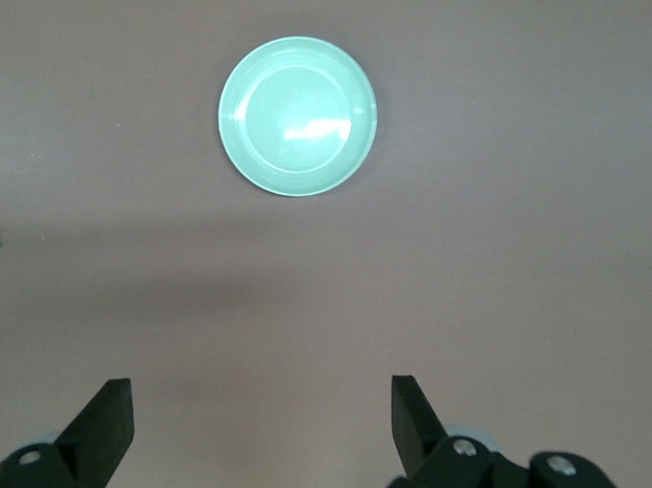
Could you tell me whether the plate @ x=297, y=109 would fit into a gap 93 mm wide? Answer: no
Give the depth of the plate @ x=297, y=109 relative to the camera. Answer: 567 mm
